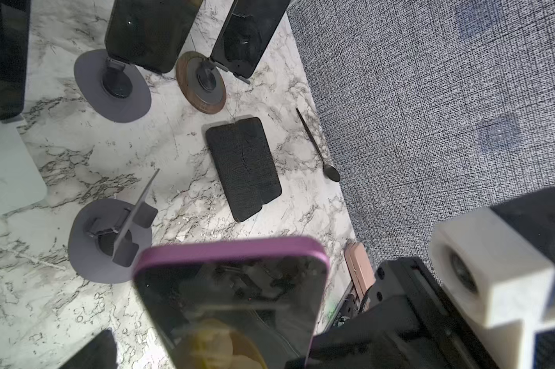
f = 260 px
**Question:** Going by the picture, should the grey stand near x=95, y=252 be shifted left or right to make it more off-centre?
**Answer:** left

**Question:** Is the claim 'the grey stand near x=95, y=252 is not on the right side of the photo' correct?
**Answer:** yes

